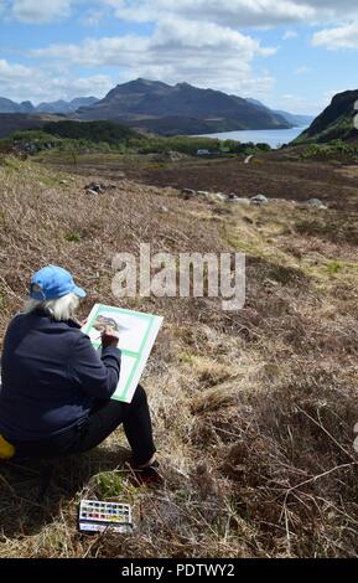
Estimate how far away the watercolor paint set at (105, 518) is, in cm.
343.9
